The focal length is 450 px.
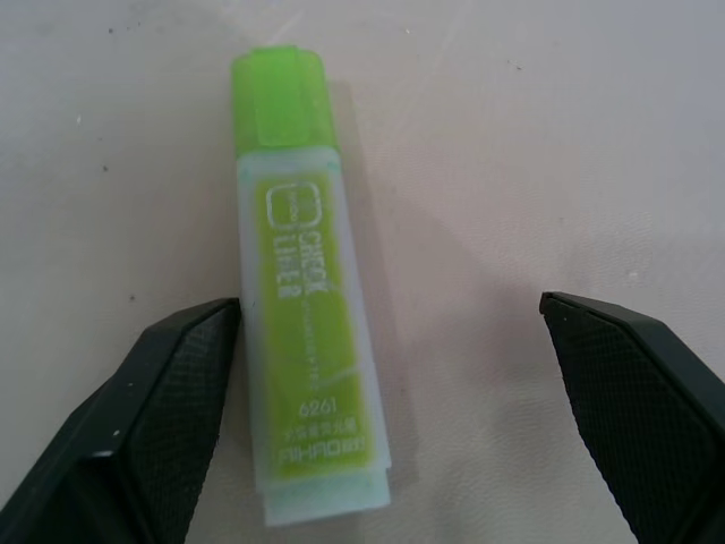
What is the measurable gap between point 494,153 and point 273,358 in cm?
8.2

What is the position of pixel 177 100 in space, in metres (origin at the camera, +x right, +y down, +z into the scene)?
(-0.048, -0.046, 0.119)

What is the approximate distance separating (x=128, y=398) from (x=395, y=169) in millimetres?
84

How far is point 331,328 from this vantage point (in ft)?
0.282

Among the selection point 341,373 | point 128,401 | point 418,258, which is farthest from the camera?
point 418,258

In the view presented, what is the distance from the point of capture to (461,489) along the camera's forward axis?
3.66 inches

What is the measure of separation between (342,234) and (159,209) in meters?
0.048

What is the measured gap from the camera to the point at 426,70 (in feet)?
0.431

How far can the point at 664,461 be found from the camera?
2.53 inches

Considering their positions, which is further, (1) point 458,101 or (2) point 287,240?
(1) point 458,101

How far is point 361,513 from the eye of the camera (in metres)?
0.091

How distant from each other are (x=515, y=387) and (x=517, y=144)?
0.219 ft

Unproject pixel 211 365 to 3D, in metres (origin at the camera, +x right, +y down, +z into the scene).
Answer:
(-0.025, 0.016, 0.076)

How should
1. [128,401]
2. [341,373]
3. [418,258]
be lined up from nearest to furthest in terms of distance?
[128,401]
[341,373]
[418,258]

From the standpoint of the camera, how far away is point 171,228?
107 millimetres

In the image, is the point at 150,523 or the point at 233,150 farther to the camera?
the point at 233,150

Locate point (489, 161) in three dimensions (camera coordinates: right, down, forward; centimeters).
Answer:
(3.7, -3.0, 12.2)

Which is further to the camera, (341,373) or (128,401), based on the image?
(341,373)

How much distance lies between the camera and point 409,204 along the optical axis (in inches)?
4.55

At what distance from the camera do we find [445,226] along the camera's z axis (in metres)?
0.114

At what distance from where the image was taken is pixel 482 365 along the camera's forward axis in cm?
10.2

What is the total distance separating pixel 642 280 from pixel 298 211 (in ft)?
0.294

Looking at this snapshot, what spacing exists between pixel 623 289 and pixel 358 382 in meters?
0.076
